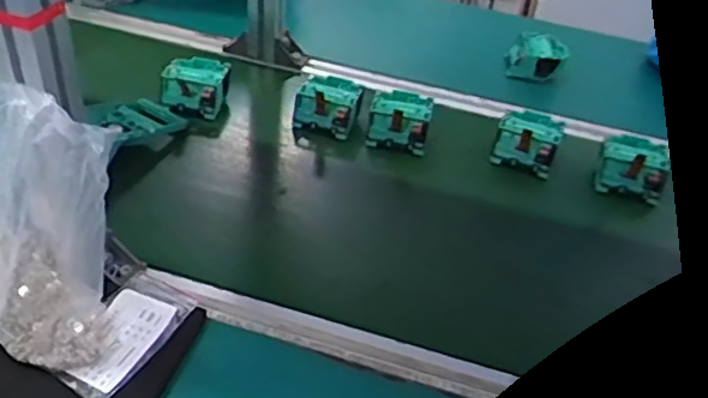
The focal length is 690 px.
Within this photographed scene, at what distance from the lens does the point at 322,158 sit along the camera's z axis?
2.672ft

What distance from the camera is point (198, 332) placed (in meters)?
0.582

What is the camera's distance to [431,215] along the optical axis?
0.769m

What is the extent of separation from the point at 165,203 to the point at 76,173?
30.1 cm

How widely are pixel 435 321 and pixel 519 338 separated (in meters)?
0.097

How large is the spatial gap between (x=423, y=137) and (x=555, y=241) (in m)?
0.194

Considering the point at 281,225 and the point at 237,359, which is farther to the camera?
the point at 281,225

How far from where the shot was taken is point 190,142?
80.4 centimetres

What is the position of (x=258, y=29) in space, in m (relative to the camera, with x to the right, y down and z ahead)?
(-0.128, -0.229, 0.936)

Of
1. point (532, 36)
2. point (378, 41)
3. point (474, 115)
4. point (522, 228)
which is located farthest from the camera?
point (378, 41)

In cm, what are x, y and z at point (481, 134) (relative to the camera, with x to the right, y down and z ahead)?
(15.7, -7.9, 85.3)

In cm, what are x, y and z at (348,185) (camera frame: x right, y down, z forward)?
(-0.6, -1.6, 79.2)

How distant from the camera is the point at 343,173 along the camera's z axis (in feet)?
2.629

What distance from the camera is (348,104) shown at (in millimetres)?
835

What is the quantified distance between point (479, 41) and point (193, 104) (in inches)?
17.88

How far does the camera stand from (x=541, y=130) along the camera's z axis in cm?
81.9

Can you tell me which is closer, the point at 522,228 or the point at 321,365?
the point at 321,365

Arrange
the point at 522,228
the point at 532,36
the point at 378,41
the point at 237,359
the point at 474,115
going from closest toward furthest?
the point at 237,359
the point at 522,228
the point at 474,115
the point at 532,36
the point at 378,41

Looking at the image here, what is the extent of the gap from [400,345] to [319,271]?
0.211 meters

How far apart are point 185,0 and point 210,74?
0.290 metres

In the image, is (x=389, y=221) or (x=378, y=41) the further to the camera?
(x=378, y=41)

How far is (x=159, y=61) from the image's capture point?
120.0 centimetres

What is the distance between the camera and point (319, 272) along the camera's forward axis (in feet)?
2.619
